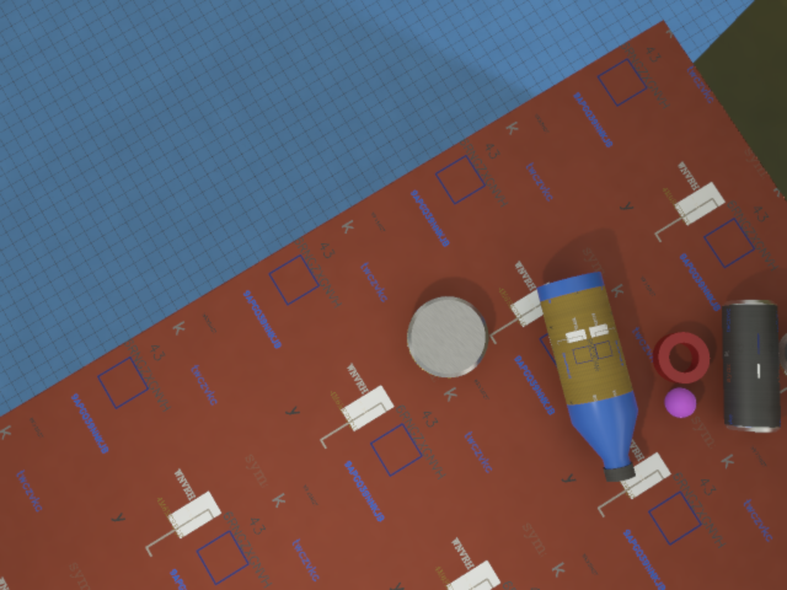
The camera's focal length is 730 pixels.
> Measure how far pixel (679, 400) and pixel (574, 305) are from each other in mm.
approximately 154 mm
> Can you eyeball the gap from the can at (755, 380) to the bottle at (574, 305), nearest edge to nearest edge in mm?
approximately 96 mm
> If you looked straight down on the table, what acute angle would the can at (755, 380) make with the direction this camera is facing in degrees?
approximately 2°
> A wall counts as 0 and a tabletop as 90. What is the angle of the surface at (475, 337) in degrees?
approximately 90°
